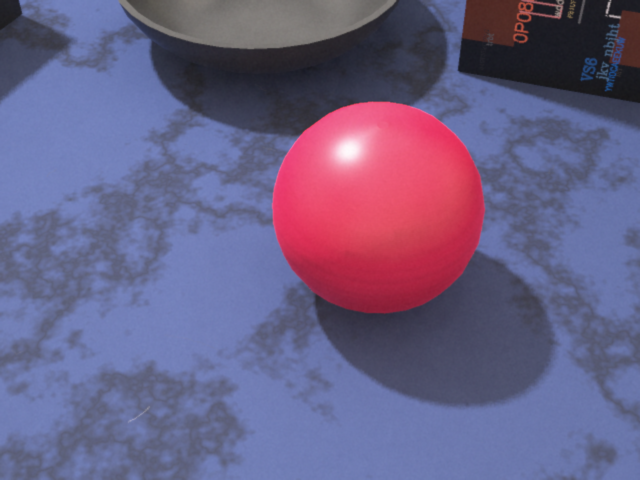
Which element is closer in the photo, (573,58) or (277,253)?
(277,253)

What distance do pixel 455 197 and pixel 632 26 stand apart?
5.70 inches

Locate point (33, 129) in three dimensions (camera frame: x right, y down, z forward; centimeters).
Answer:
(-11.5, -4.4, 38.7)

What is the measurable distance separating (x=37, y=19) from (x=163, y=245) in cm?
16.3

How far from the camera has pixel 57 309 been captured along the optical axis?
32.0 cm

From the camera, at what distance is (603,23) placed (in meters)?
0.379

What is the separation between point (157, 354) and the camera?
0.307 m

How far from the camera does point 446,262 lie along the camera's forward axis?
0.933 ft

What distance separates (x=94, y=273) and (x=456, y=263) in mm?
126

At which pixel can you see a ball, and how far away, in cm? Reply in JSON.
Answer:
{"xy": [378, 207], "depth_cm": 27.3}

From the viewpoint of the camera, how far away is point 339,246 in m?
0.278

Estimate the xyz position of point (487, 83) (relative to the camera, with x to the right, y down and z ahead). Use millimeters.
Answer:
(71, -66, 409)

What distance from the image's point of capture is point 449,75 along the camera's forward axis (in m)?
0.413

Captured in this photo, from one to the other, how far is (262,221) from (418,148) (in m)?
0.089

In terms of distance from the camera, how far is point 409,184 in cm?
27.4

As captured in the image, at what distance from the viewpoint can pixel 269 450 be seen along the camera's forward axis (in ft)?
0.926

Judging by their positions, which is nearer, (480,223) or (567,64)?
(480,223)

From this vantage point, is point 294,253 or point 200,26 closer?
point 294,253
